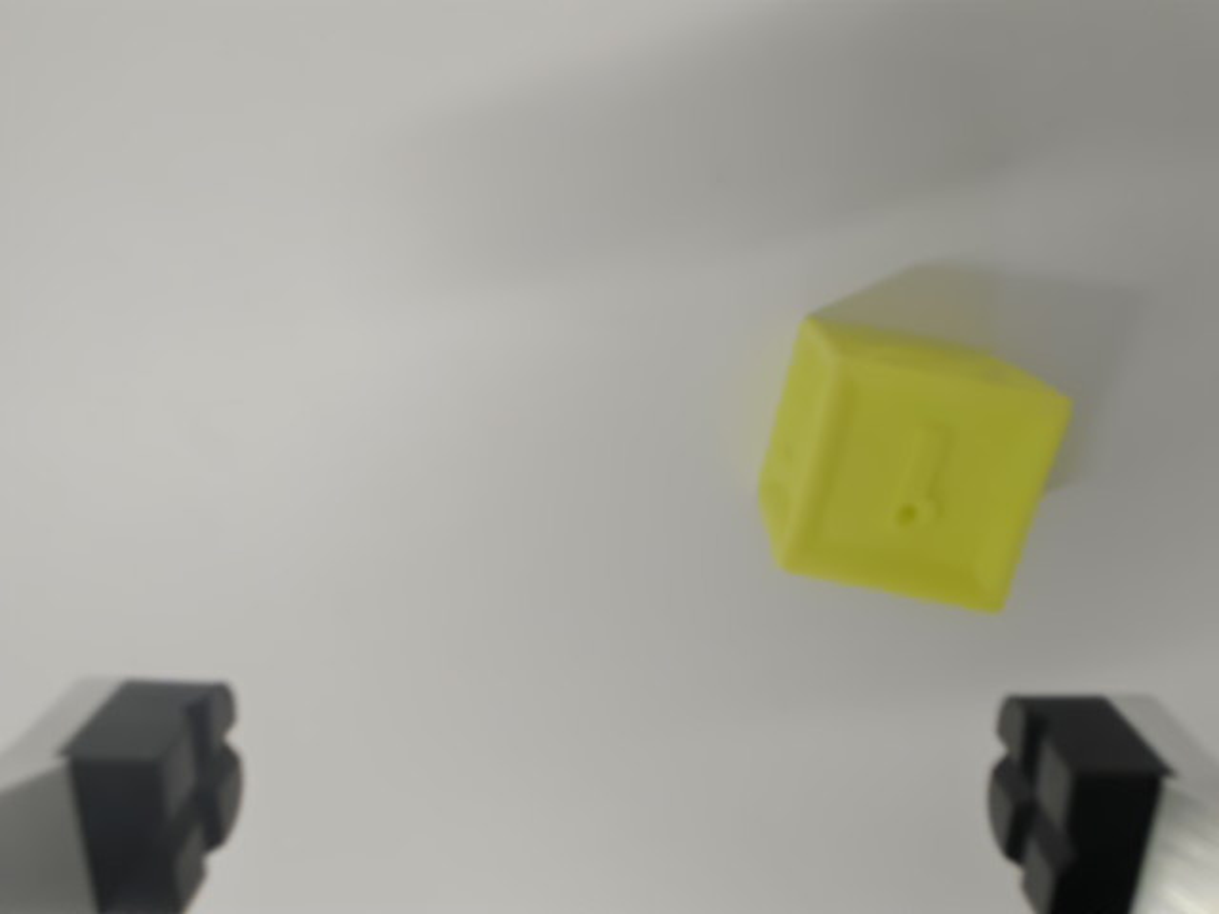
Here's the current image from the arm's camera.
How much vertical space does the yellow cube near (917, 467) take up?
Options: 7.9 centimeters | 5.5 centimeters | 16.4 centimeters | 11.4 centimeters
5.5 centimeters
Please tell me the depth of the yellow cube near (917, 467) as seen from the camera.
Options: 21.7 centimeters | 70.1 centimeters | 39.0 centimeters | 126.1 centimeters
21.7 centimeters
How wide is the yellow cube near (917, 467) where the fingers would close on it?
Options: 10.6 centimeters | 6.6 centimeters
6.6 centimeters
